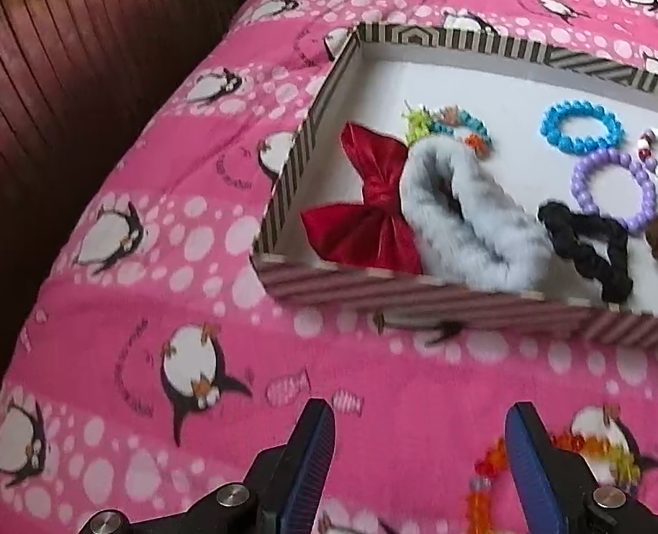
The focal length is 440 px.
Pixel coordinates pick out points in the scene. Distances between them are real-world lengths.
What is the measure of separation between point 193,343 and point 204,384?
0.075ft

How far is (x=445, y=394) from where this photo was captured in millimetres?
180

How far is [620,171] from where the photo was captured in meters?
0.241

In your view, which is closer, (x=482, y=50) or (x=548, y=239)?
(x=548, y=239)

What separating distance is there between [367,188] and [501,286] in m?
0.086

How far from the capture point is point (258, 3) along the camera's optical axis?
406 millimetres

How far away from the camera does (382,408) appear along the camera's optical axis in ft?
0.593

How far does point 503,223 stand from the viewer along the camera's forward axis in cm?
17.1

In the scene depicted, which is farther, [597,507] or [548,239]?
[548,239]

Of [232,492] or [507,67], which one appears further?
[507,67]

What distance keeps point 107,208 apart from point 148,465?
0.165 meters

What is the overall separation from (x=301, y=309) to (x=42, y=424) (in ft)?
0.515

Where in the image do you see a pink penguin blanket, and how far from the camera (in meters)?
(351, 414), 0.181 meters

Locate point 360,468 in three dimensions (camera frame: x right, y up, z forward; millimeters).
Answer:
(10, -81, 167)

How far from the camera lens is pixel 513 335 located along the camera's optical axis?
19.0cm

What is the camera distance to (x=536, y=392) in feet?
0.569

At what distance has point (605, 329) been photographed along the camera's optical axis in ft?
0.549

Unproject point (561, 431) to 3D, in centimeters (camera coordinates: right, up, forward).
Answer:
(9.7, -7.0, 16.1)
